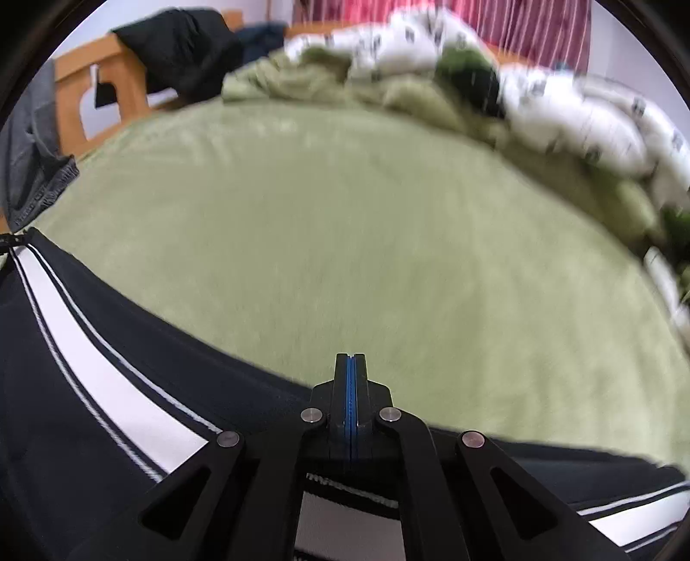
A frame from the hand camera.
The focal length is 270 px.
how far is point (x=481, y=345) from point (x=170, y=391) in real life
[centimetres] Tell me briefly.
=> About 18.0 cm, straight-line.
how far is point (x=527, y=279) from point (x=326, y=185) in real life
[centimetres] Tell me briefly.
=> About 21.2 cm, straight-line.
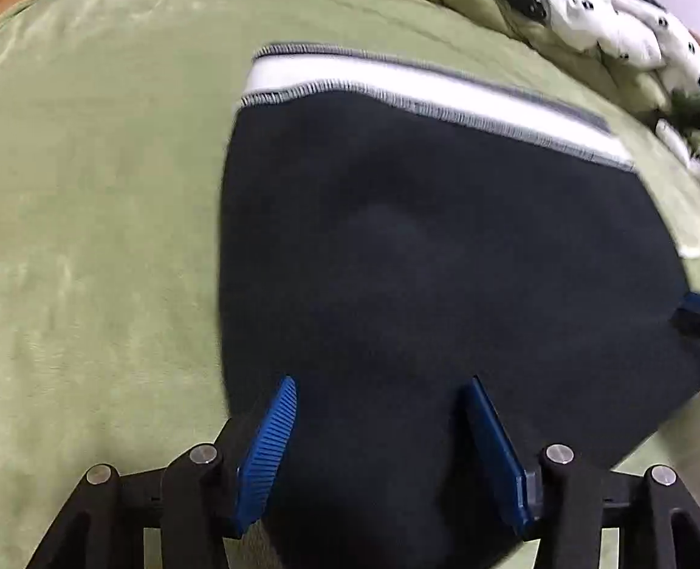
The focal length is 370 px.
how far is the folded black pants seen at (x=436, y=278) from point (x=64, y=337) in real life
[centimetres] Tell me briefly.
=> About 16.9 cm, straight-line.
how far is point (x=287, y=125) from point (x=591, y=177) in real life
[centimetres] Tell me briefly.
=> About 21.1 cm, straight-line.
